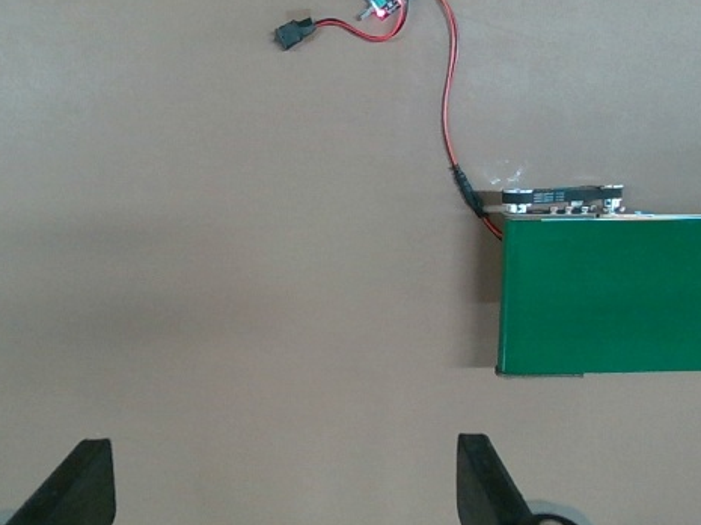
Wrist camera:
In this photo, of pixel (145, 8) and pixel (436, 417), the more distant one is pixel (436, 417).
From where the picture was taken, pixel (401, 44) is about 21.9 in away.
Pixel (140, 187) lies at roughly 22.8 in from the camera.
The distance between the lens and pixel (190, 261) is 23.6 in.
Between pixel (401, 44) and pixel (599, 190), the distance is 9.2 in.
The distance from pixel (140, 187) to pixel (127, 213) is 1.2 in.
